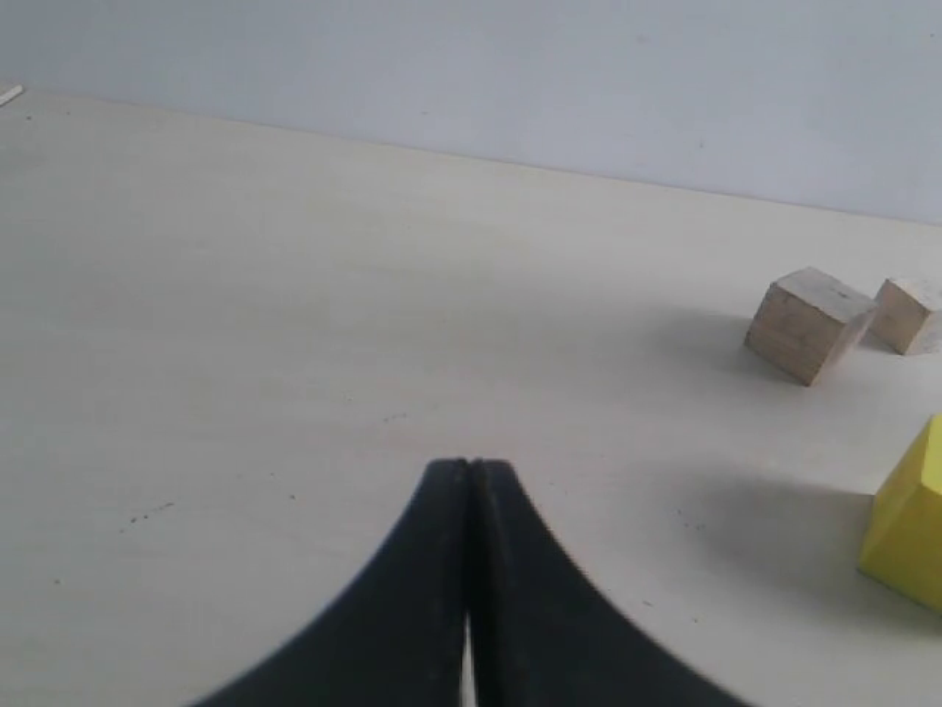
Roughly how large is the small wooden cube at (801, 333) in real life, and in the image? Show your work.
Actual span ≈ 6.6 cm
Edges: (780, 367), (836, 280)
Span in pixels = √((836 − 780)² + (367 − 280)²) = 103 px
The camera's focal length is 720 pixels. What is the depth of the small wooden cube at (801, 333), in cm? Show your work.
Distance = focal length × actual span / span in pixels = 720 × 6.6 / 103 = 46.1 cm
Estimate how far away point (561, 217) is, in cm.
59.8
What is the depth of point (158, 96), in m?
0.64
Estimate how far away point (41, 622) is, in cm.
26.8
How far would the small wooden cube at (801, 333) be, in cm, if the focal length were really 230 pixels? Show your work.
Distance = focal length × actual span / span in pixels = 230 × 6.6 / 103 = 14.7 cm
